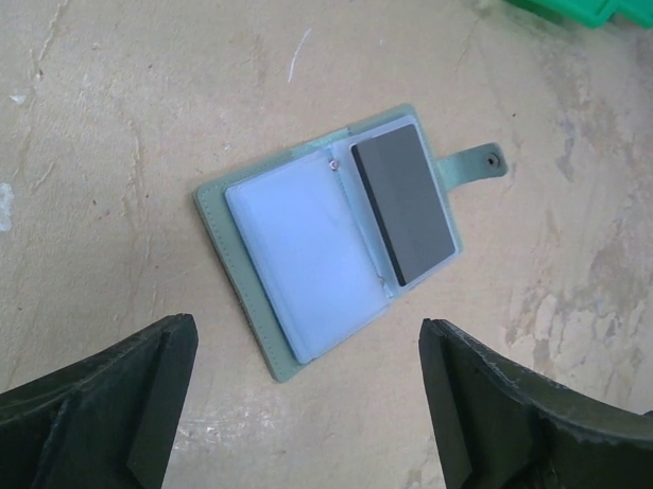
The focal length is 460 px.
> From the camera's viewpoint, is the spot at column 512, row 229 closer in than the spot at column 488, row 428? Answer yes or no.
No.
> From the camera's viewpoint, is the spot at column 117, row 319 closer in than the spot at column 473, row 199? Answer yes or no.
Yes.
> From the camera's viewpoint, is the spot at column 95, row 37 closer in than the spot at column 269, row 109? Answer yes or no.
Yes.
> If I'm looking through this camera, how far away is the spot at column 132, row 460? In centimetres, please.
About 10.0 cm.
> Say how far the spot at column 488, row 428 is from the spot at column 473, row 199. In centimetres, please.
About 26.1 cm.
